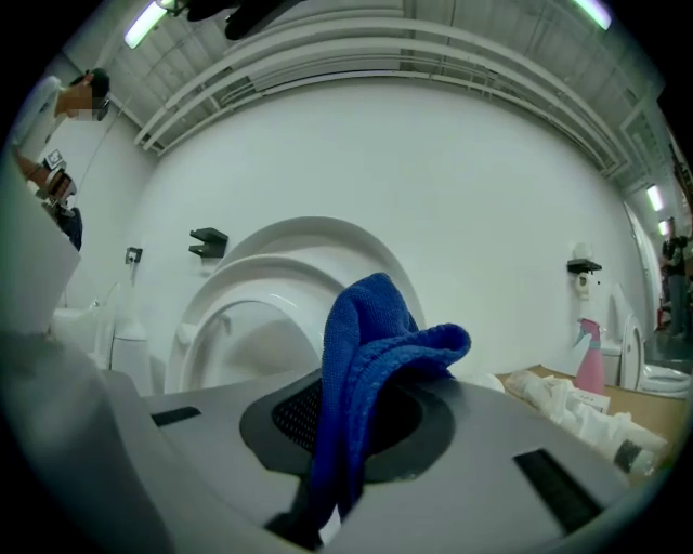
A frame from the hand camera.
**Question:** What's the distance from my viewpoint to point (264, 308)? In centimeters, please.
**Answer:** Looks like 23.6 cm.

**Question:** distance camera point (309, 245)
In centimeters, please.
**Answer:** The depth is 25.9 cm.

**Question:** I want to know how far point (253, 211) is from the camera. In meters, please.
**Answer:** That's 0.643 m.

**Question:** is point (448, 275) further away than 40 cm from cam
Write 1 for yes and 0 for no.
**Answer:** 1

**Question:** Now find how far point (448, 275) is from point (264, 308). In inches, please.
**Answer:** Best guess: 21.2 in.

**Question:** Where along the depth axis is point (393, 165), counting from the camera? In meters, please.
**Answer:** I'd estimate 0.617 m.

